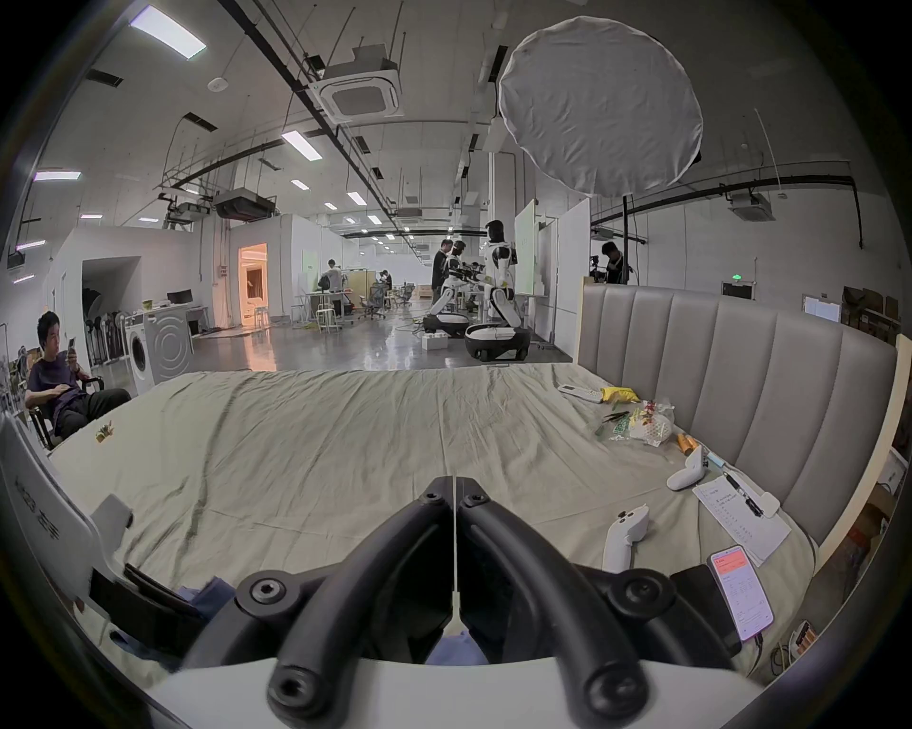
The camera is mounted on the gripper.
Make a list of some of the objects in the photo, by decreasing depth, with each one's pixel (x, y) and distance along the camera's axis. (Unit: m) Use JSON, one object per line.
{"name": "ceiling air conditioner", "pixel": [409, 216], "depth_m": 6.766}
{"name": "white humanoid robot", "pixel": [439, 320], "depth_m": 4.061}
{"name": "white humanoid robot", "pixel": [487, 341], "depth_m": 2.905}
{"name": "yellow snack packet", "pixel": [610, 394], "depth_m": 0.716}
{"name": "clear plastic snack bag", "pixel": [611, 422], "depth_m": 0.604}
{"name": "clear plastic snack bag", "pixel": [651, 422], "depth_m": 0.489}
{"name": "white handheld controller", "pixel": [630, 527], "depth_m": 0.264}

